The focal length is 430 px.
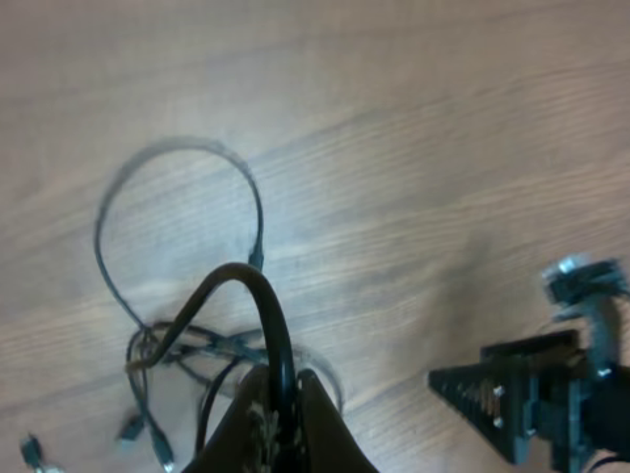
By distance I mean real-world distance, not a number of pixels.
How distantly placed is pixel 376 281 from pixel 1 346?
14.30 inches

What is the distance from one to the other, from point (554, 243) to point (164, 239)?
44.0 centimetres

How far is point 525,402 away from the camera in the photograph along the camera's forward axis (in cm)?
27.6

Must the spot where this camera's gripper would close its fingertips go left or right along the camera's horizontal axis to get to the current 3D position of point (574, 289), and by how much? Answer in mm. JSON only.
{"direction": "right", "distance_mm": 177}

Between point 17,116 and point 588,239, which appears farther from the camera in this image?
point 588,239

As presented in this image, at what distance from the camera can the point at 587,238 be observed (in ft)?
1.721

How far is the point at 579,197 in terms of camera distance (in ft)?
1.732

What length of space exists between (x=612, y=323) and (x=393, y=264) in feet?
0.681

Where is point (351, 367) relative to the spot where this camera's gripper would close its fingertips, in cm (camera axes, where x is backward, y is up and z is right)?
(-34.7, -10.0, 4.3)

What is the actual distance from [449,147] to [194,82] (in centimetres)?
29.0

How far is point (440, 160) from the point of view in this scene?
0.490m

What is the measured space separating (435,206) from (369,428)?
0.247m

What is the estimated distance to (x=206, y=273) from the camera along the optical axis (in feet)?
1.369

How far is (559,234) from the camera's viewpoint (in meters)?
0.516

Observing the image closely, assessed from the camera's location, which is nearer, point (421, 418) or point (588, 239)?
point (421, 418)

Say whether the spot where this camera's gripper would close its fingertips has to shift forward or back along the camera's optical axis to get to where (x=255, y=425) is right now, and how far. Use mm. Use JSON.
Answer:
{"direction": "back", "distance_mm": 29}

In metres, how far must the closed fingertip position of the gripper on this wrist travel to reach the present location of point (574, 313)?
0.265

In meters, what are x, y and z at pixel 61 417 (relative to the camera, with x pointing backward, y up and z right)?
(-0.373, -0.165, -0.232)

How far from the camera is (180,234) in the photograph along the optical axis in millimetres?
416

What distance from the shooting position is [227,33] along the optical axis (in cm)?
45.0

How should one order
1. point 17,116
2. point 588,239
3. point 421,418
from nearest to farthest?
1. point 17,116
2. point 421,418
3. point 588,239

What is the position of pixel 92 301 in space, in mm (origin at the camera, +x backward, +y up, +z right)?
(-390, -61, -210)

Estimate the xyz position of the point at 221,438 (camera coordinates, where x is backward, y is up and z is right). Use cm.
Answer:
(-6.2, -3.0, -1.4)

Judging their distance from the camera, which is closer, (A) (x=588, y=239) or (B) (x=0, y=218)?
(B) (x=0, y=218)

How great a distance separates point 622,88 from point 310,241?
45.6 centimetres

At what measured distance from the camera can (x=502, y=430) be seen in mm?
291

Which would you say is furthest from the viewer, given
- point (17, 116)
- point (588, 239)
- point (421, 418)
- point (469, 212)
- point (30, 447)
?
point (588, 239)
